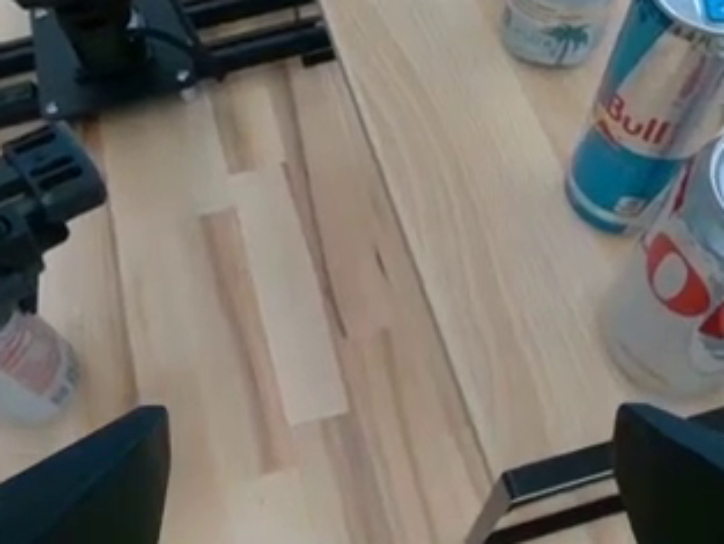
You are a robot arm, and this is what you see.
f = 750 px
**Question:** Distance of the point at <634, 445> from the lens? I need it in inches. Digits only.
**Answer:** 4.0

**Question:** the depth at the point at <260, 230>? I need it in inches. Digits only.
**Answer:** 21.9

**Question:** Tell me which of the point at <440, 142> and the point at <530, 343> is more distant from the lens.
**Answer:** point at <440, 142>

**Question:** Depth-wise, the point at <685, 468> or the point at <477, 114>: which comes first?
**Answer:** point at <685, 468>

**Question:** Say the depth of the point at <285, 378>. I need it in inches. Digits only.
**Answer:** 19.8

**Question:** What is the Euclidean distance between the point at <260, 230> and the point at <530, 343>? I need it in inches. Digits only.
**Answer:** 10.3

